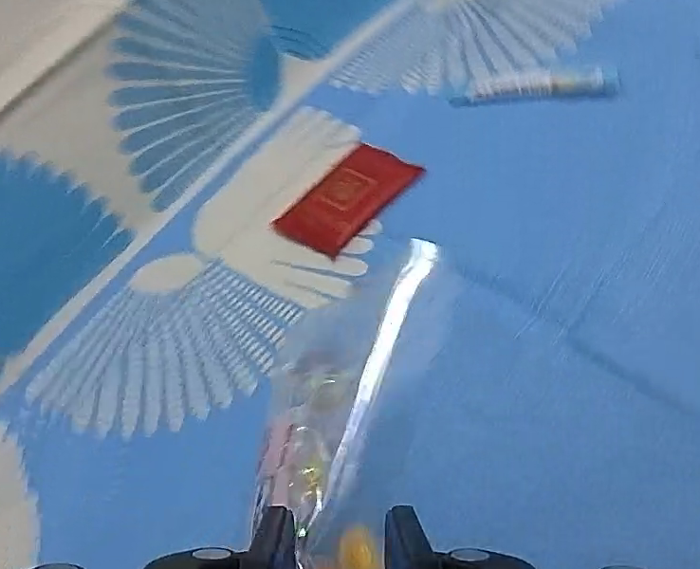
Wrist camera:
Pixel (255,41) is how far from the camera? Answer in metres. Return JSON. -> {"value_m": 0.461}
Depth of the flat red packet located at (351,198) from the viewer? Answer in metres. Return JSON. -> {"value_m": 0.408}
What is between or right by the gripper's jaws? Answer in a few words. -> A clear plastic bag
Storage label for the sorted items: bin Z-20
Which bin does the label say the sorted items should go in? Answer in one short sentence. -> The sorted items should go in bin Z-20.
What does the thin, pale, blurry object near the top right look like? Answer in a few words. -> A slim stick-shaped packet or tube
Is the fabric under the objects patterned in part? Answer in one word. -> Yes
